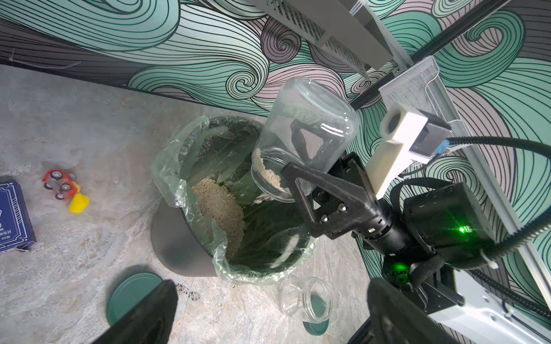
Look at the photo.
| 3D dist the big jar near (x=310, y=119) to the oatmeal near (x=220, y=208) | 30 cm |
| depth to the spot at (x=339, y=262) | 65 cm |
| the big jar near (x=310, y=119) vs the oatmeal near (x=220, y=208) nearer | The big jar |
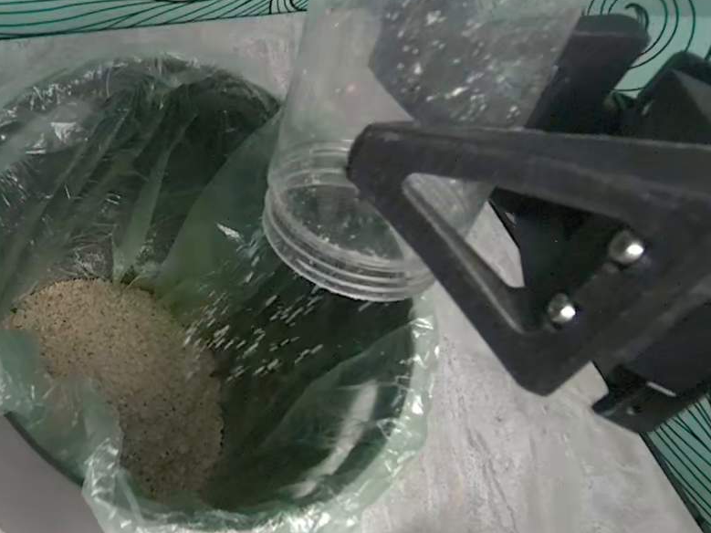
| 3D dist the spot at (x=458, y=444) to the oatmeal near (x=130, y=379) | 32 cm |
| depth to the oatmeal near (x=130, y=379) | 40 cm |
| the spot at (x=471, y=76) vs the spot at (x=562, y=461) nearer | The spot at (x=471, y=76) |
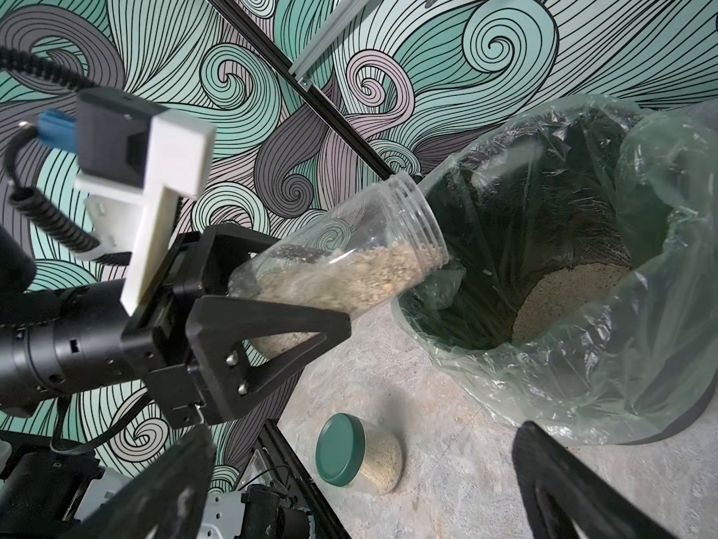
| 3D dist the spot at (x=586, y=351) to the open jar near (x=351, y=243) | 13 cm |
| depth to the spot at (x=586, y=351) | 16 cm |
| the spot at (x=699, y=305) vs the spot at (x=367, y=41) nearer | The spot at (x=699, y=305) |
